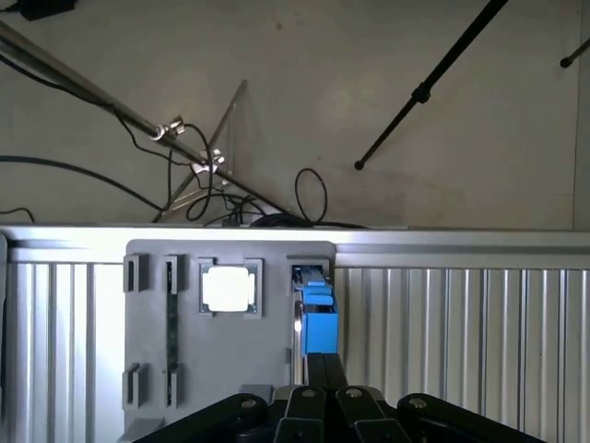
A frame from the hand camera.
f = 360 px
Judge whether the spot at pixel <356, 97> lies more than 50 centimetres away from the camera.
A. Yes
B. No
A

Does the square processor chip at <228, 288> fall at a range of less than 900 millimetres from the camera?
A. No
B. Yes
B

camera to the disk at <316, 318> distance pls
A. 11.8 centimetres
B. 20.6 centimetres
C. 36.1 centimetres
B

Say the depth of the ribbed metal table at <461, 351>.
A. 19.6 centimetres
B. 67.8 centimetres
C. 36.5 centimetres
C

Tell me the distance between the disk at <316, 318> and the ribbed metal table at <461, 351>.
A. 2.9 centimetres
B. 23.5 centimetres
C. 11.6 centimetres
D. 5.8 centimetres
B

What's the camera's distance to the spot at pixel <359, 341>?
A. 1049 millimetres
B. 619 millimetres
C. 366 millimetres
C

